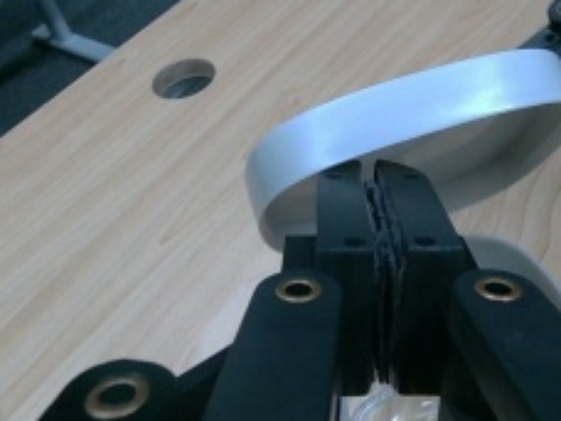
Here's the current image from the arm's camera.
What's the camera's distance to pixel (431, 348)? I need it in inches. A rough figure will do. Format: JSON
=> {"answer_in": 3}
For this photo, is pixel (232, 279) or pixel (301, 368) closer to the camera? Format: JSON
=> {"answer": "pixel (301, 368)"}
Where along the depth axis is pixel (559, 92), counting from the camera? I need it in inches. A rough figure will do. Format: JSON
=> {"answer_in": 5}
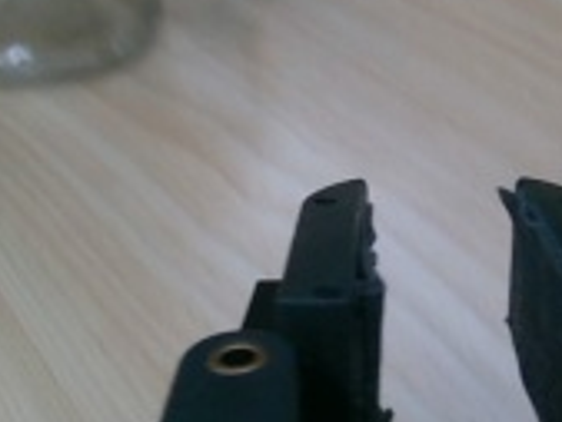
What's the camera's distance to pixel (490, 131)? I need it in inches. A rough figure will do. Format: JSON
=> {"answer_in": 9}
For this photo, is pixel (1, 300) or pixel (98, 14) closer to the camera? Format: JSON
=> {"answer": "pixel (1, 300)"}
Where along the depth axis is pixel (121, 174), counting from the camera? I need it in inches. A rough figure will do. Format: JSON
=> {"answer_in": 9}
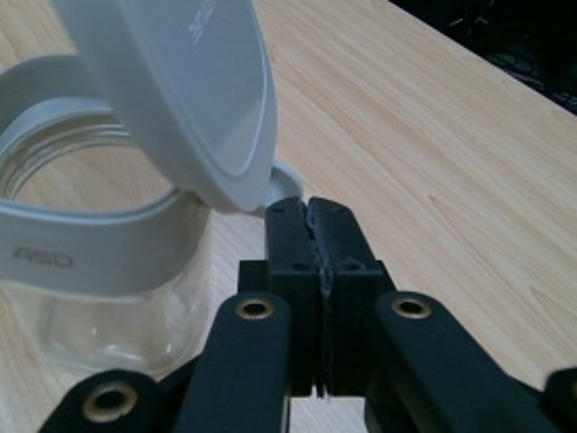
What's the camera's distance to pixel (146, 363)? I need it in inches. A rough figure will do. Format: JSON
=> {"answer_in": 7}
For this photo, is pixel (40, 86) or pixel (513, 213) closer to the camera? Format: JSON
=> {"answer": "pixel (40, 86)"}
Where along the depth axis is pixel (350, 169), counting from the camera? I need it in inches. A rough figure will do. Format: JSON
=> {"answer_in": 12}
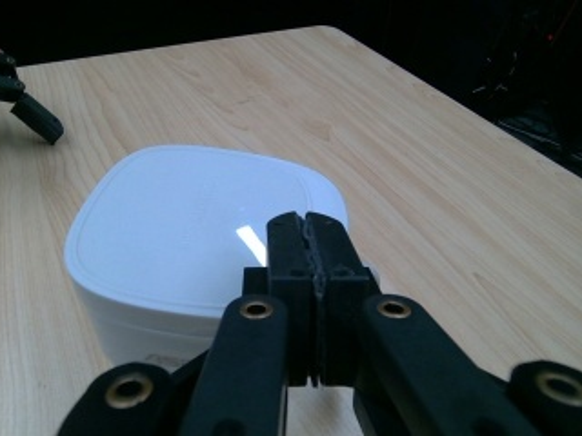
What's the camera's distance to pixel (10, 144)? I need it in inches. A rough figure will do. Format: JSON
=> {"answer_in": 12}
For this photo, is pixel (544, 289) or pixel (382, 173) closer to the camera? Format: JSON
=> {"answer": "pixel (544, 289)"}
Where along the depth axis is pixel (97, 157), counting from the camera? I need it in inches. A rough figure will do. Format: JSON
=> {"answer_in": 12}
